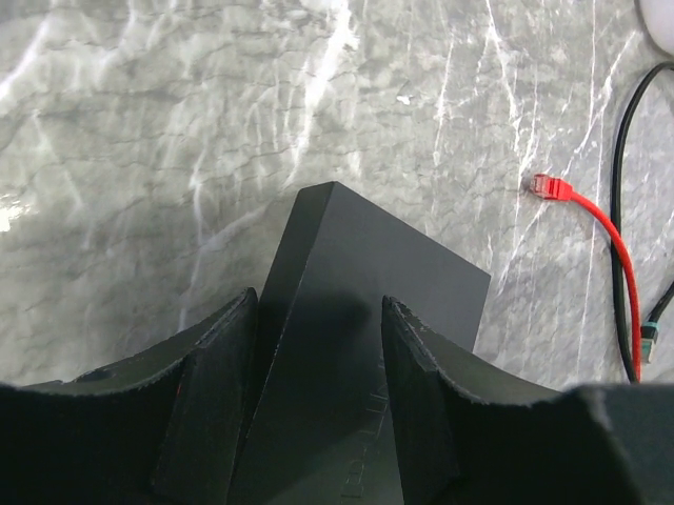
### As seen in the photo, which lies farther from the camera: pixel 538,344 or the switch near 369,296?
pixel 538,344

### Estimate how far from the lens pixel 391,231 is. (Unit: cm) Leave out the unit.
15.8

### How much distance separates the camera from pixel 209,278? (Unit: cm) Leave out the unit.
14.5

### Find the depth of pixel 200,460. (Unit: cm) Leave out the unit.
9.0

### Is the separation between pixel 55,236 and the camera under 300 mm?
yes

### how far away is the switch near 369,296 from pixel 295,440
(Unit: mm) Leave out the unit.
55

